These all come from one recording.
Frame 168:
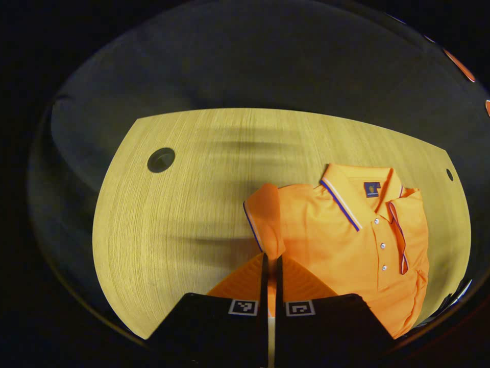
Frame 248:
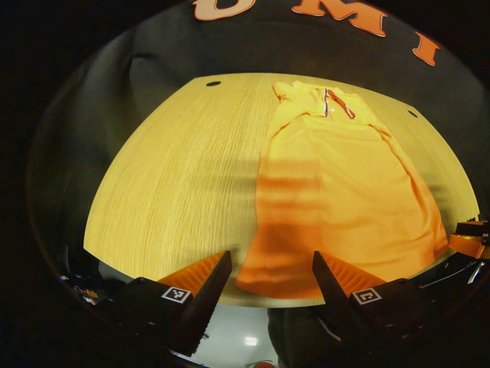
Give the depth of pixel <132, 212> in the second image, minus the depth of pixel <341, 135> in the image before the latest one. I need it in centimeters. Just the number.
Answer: -9.3
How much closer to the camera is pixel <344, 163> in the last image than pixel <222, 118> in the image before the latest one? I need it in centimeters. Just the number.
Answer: 11.9
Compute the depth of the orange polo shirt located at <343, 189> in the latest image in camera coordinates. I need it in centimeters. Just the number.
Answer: 19.8
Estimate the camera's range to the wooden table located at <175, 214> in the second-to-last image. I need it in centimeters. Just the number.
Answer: 23.7
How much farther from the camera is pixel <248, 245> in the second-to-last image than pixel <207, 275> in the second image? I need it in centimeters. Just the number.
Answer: 11.1
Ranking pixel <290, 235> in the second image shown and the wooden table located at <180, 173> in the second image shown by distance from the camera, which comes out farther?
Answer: wooden table located at <180, 173> in the second image shown
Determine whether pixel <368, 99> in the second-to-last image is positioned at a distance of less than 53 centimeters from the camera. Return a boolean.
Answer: True
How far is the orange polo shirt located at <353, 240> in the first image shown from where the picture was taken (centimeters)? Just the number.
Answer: 18.8
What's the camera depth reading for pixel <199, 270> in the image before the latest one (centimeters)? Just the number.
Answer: 19.5
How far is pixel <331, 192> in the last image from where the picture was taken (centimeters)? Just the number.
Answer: 19.8
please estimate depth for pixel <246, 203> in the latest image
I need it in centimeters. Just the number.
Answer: 20.6
